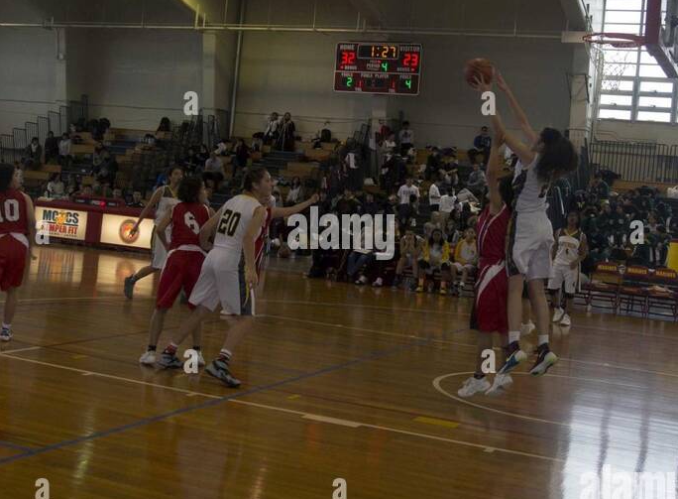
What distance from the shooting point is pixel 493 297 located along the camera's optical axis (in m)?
6.88

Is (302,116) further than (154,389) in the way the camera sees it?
Yes

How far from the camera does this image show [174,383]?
22.4 feet

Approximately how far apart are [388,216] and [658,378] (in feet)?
31.2

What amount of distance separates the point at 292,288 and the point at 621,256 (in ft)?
22.2

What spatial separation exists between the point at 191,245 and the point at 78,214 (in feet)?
44.6

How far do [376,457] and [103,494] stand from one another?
165 cm

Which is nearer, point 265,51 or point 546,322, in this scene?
point 546,322

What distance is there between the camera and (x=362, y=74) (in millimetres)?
24512

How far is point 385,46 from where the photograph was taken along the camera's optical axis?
2433 cm

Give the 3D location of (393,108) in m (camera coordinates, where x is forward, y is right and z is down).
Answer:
(25.79, 1.45, -3.77)

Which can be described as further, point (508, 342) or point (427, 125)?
point (427, 125)

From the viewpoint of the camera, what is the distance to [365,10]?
23651 millimetres

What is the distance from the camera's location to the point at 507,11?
2528cm

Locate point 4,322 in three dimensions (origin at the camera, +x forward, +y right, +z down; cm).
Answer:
(767, -269, 59)

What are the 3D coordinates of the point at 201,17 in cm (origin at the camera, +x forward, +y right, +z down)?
(2556, -364, -614)

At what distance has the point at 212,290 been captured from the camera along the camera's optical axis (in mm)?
6852

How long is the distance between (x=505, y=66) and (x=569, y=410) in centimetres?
1945

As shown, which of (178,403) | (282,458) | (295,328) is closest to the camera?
(282,458)

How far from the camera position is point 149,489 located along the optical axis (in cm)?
429

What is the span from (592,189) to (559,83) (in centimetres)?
526

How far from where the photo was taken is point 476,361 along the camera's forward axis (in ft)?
30.4

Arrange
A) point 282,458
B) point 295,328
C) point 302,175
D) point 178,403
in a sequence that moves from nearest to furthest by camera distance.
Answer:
point 282,458 → point 178,403 → point 295,328 → point 302,175
